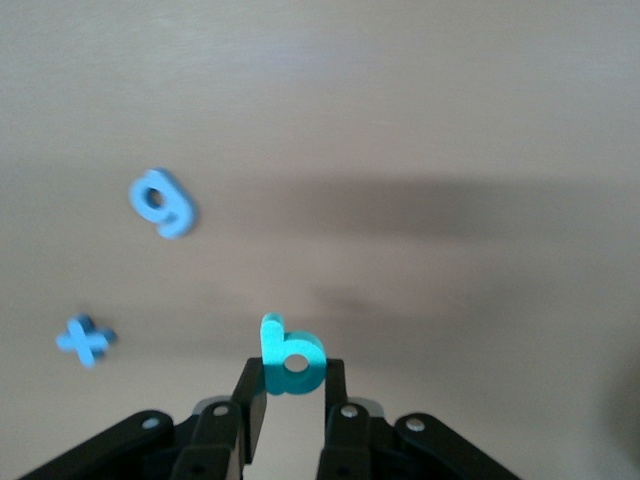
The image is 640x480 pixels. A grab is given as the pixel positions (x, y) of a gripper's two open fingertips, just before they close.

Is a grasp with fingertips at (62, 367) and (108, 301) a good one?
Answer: Yes

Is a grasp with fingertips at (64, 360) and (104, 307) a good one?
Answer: Yes

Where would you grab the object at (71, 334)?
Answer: [[53, 313], [121, 359]]

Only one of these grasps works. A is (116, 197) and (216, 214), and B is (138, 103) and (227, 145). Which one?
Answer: A

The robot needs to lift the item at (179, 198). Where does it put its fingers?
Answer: [[136, 228], [198, 175]]

